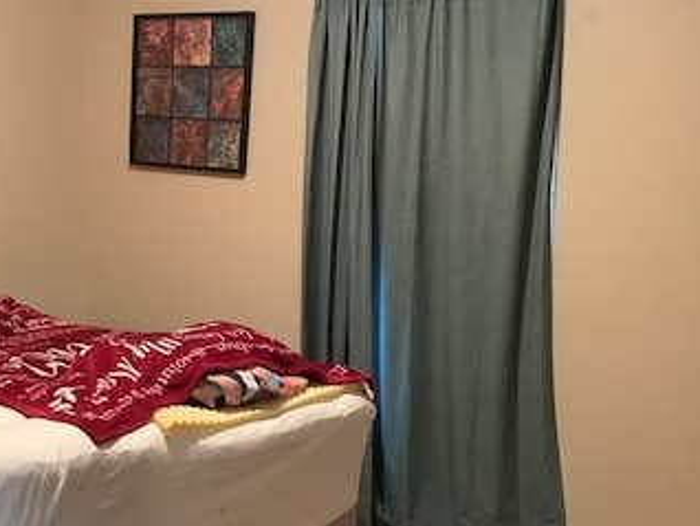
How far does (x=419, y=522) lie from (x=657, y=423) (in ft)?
2.86

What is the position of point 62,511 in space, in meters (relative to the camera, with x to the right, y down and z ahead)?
(-0.53, 0.45, 1.83)

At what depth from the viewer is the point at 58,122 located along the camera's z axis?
431 cm

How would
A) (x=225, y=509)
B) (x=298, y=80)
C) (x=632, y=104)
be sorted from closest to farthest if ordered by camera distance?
(x=225, y=509)
(x=632, y=104)
(x=298, y=80)

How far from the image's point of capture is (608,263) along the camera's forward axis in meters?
3.26

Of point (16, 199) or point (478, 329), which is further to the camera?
point (16, 199)

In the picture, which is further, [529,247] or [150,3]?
[150,3]

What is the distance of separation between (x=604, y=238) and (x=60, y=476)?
201 centimetres

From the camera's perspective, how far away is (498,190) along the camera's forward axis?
3.38m

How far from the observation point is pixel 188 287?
163 inches

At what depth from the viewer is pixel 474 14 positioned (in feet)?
11.2

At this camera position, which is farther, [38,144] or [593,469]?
[38,144]

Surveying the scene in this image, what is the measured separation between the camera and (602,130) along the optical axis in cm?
327

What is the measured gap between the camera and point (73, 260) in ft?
14.5

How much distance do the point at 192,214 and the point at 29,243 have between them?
71 centimetres

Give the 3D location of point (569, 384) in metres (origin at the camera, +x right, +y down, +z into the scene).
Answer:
(0.70, 0.39, 3.33)

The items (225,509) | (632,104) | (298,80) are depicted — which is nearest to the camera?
(225,509)

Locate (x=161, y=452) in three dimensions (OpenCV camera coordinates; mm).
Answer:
(-380, 382, 2044)

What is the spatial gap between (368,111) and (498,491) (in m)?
1.36

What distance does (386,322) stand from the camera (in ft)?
11.7

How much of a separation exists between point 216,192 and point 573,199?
143cm

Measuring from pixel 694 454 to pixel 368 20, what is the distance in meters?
1.78

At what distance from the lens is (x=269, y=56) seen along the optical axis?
3.91 meters
